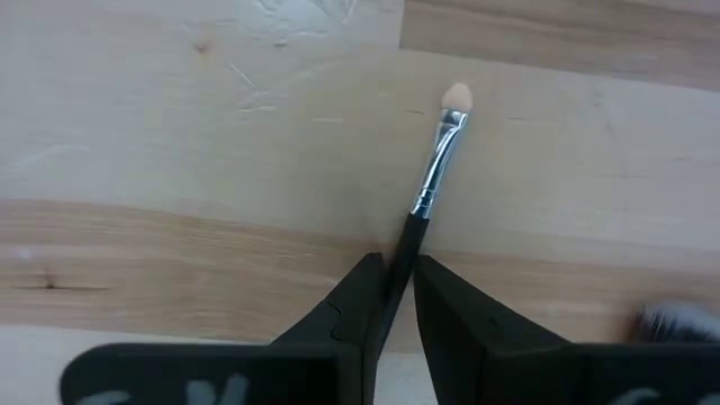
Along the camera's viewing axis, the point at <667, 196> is 4 inches out.
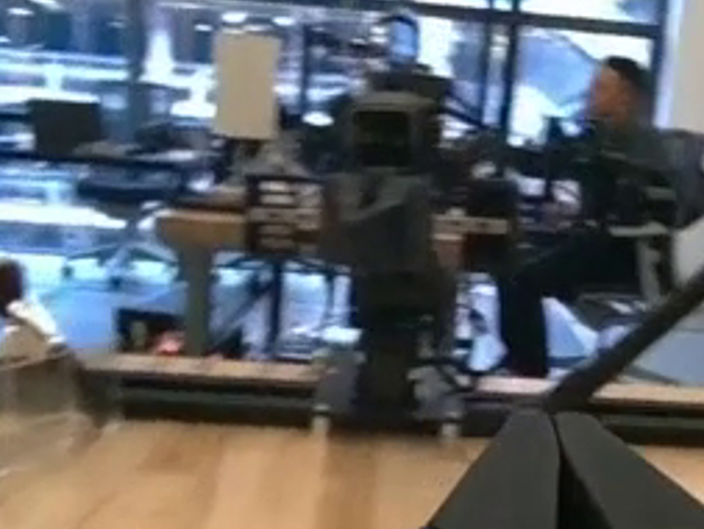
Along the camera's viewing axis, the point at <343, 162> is 24 inches out.
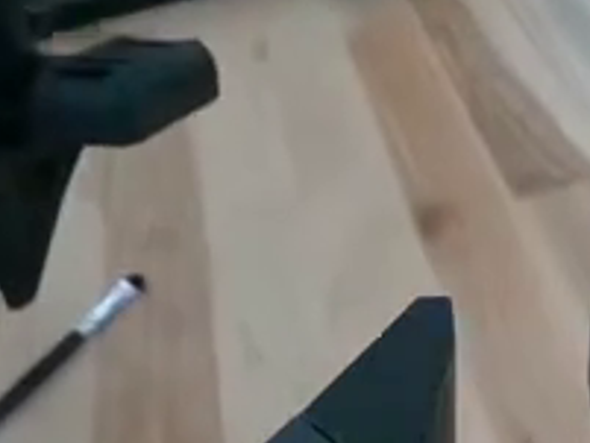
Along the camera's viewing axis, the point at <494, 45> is 20 inches out.
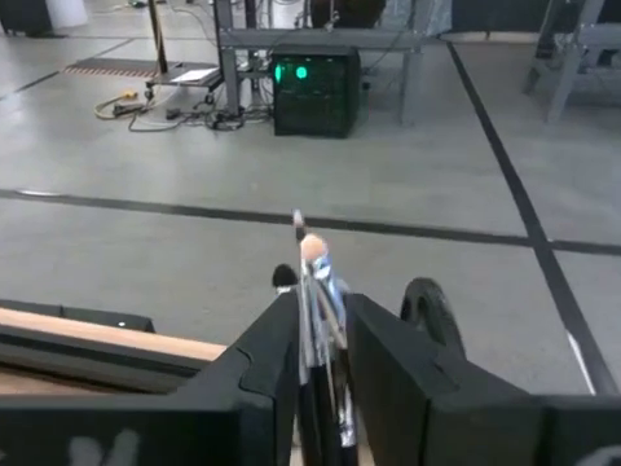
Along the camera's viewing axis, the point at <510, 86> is 131 inches out.
